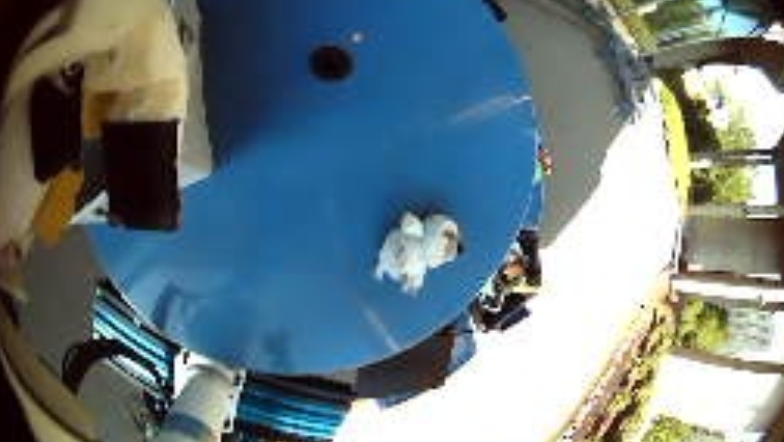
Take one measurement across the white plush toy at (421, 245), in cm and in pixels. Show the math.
Physical size ≈ 12.6 cm
Edge pixels: (394, 279), (445, 216)
Apparent size = sqrt((445 - 394)^2 + (279 - 216)^2) = 81 px
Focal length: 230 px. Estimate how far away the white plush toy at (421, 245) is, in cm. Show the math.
Distance from the camera = focal length * physical size / apparent size = 230 * 12.6 / 81 = 35.8 cm
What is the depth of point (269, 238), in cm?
32.1
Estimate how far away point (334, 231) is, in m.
0.363
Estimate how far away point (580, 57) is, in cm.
235.1
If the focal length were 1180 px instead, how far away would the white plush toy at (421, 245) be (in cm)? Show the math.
Distance from the camera = focal length * physical size / apparent size = 1180 * 12.6 / 81 = 183.6 cm
